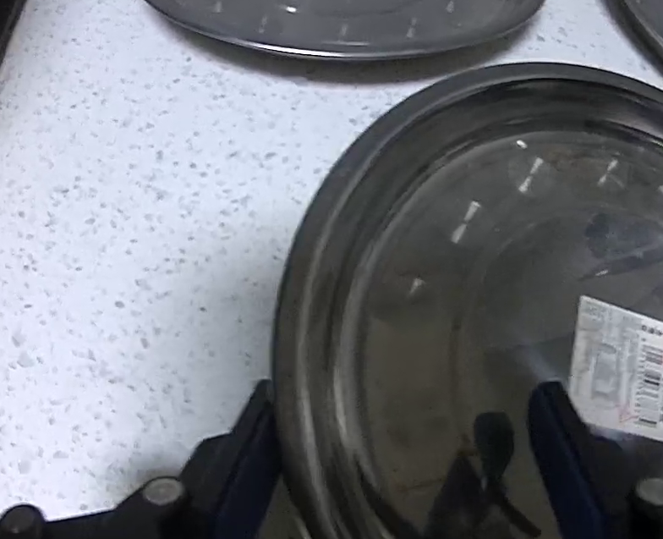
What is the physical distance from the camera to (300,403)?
0.337 ft

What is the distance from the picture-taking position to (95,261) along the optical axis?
5.11 inches

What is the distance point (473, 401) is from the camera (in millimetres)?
120

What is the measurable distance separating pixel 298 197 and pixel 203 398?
0.193 ft

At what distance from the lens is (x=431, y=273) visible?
0.132m

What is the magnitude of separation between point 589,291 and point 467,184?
0.047 m

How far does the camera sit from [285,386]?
104 millimetres

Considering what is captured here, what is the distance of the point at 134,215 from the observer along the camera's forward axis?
13.6cm

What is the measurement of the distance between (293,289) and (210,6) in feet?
0.412

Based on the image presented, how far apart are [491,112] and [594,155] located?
0.039 meters

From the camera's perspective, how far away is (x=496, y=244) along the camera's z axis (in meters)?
0.137

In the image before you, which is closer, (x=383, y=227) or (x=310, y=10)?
(x=383, y=227)

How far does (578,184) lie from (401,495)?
0.105 metres

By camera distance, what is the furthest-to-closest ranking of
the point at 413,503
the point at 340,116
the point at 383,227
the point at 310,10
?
1. the point at 310,10
2. the point at 340,116
3. the point at 383,227
4. the point at 413,503

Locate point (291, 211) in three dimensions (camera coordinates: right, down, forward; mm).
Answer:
(-11, -15, 139)

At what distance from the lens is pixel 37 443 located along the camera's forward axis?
109 millimetres

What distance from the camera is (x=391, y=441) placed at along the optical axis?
115 mm

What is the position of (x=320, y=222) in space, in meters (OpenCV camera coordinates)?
(-0.002, -0.010, 0.117)

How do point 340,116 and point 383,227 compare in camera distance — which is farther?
point 340,116

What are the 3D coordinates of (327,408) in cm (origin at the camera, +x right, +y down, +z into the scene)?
(-0.1, 3.0, 11.0)

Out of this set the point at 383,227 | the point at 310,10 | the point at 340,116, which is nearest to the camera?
the point at 383,227

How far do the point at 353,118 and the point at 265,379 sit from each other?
0.082 metres

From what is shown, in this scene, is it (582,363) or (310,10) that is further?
(310,10)
